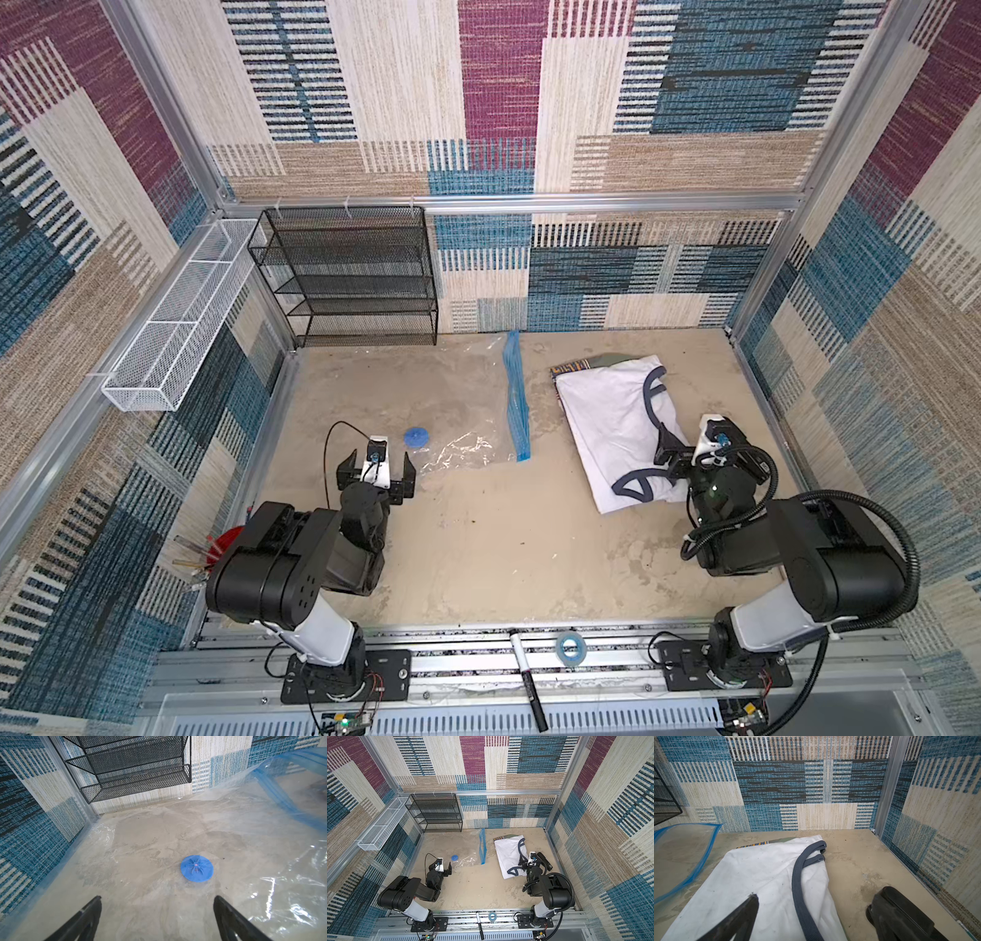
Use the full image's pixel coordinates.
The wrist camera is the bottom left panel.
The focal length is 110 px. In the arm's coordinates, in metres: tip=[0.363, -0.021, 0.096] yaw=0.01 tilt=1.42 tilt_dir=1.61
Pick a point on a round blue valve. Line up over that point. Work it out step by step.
Round blue valve: pixel (196, 868)
Where the gripper would land: (170, 933)
Offset right in the image ~ 0.053 m
Offset up in the image ~ 0.075 m
Image right, in the arm's axes = (cos(yaw), sin(yaw)) = (cos(0.01), sin(0.01)) = (1.000, 0.010)
Image up, in the arm's axes = (-sin(yaw), cos(yaw)) = (-0.010, 1.000)
Move = offset right * image right + offset up * image up = 0.053 * (1.000, 0.010) + 0.075 * (-0.010, 1.000) = (0.052, 0.076) m
Target = tip + move = (0.363, -0.021) + (0.052, 0.076) = (0.415, 0.055) m
Distance to move = sqrt(0.052**2 + 0.076**2) = 0.092 m
Lined up before moving (within 0.02 m)? 0.092 >= 0.02, so no
